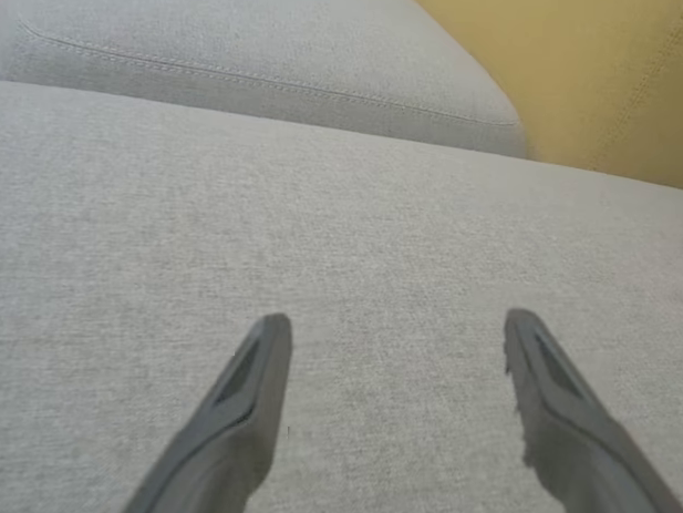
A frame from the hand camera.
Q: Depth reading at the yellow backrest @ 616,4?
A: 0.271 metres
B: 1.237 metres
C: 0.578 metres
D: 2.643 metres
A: C
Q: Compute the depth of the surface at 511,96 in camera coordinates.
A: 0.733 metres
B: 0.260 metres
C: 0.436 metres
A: A
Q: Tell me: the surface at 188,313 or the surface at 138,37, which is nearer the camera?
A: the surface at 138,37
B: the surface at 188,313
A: B
